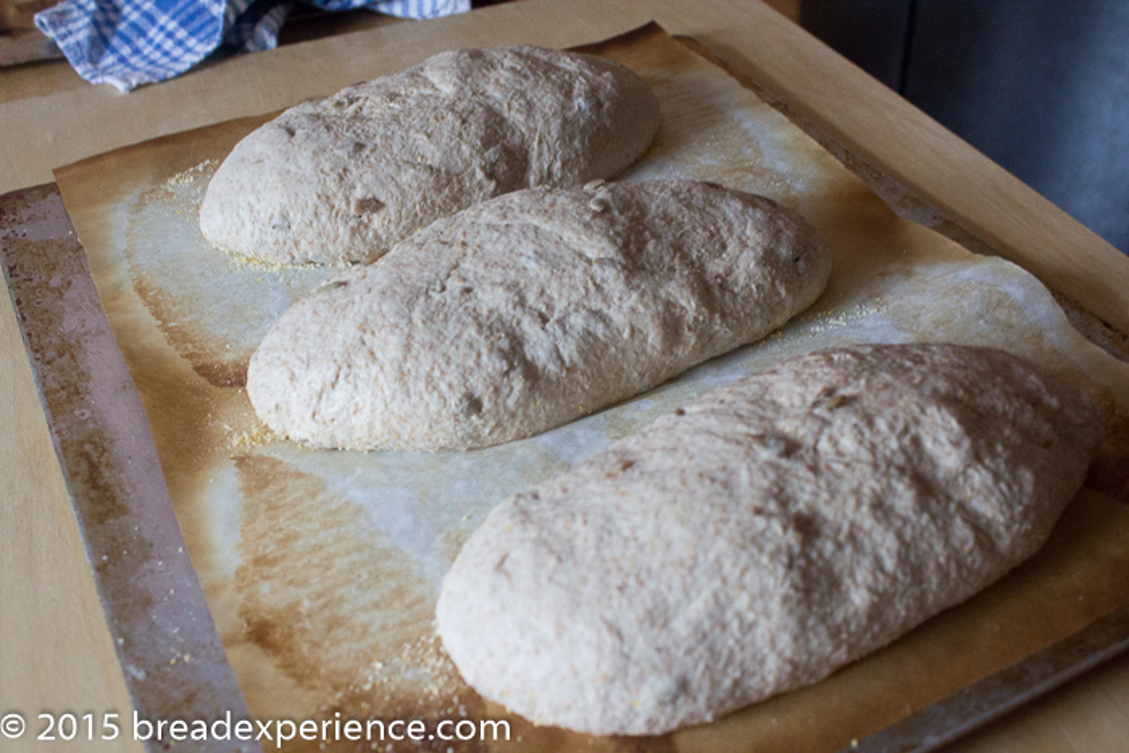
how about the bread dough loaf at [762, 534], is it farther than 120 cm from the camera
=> no
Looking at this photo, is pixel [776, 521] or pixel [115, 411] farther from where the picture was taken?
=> pixel [115, 411]
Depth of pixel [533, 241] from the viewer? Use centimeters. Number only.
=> 67.3
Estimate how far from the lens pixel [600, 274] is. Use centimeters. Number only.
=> 66.0
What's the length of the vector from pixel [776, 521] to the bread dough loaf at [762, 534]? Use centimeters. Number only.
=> 0.8
